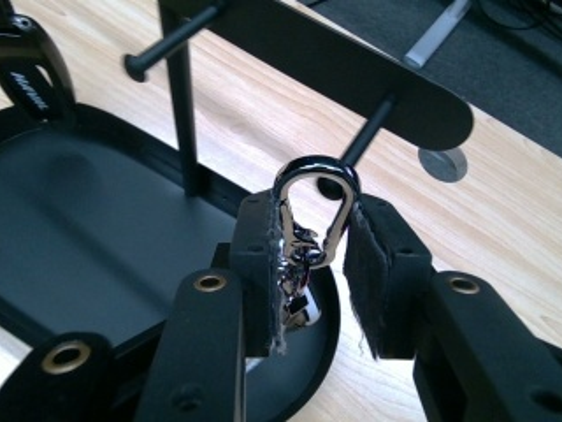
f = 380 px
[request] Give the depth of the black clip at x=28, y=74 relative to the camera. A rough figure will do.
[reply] about 23cm
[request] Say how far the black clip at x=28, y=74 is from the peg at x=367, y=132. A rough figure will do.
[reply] about 21cm
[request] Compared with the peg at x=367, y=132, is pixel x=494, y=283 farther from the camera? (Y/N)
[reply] Y
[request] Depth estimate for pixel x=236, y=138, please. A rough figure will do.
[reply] about 33cm
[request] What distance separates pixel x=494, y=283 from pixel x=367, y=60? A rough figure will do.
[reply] about 26cm
